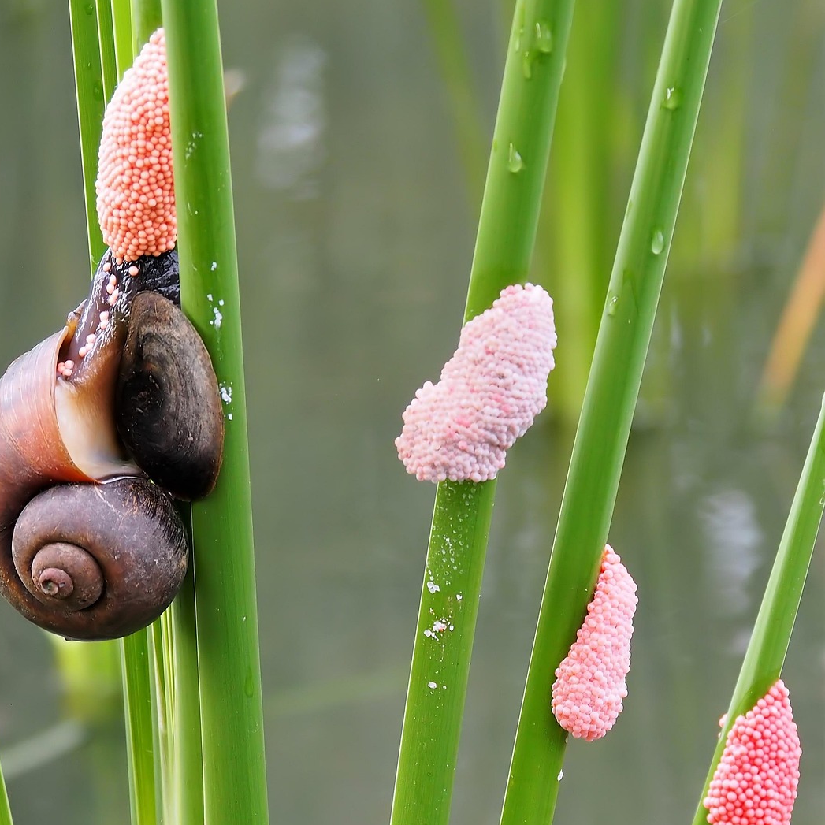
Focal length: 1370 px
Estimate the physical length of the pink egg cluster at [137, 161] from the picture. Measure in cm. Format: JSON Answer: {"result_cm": 3.1}
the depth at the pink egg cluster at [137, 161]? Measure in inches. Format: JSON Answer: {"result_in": 7.4}
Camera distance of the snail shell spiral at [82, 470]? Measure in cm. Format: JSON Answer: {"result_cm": 19.7}
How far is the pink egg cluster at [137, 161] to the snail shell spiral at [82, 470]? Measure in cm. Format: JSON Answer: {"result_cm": 4.4}
